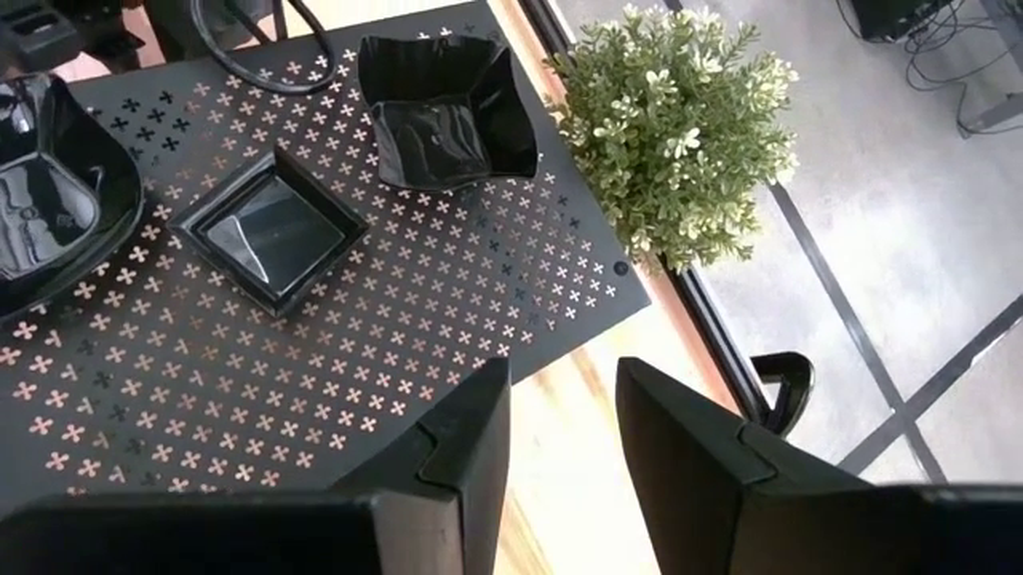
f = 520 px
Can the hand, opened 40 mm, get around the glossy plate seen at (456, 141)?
Nope.
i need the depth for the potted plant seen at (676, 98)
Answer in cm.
32.7
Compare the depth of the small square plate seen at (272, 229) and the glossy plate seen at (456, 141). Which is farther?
glossy plate
